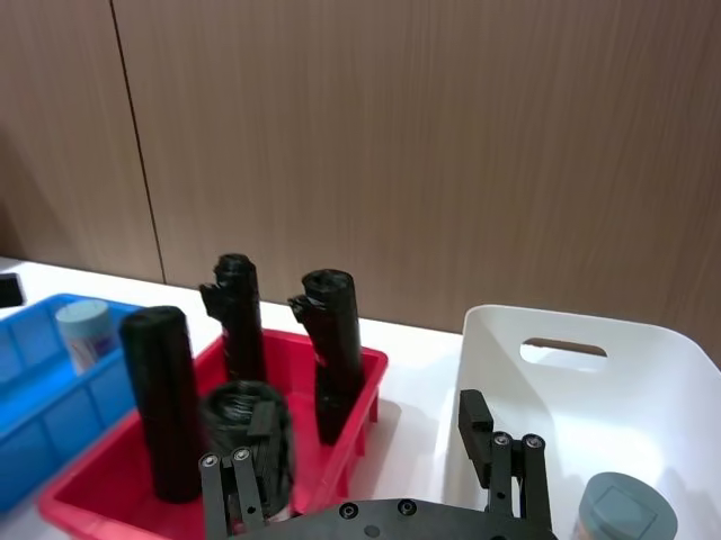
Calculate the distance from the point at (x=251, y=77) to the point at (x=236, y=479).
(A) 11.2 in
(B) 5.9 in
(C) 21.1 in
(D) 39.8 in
C
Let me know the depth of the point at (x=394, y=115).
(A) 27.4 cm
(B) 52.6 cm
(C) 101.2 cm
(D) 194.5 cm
B
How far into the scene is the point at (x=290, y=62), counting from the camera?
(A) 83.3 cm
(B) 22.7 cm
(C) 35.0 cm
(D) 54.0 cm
D
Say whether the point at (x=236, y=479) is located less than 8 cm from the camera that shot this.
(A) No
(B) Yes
A
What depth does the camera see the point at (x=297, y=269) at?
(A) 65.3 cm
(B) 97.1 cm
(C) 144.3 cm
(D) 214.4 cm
A
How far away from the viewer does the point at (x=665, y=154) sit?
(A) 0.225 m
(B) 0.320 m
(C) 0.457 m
C
